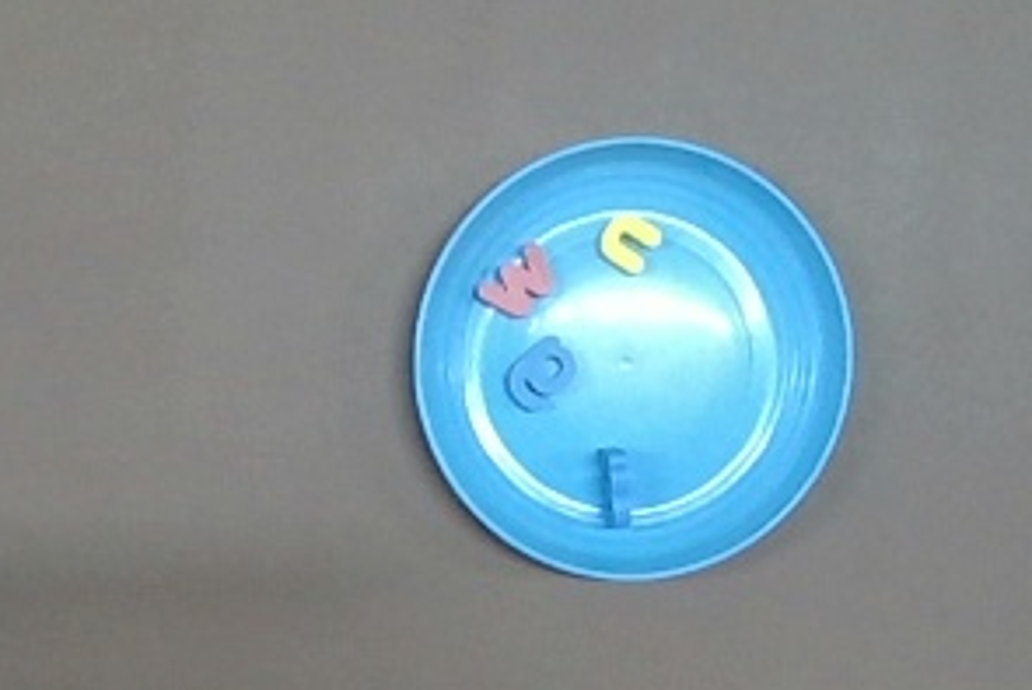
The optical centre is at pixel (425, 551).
Question: x, y, z in mm of the red w-shaped letter relative to the camera (x right, y down, z forward)?
Answer: [48, -127, 619]

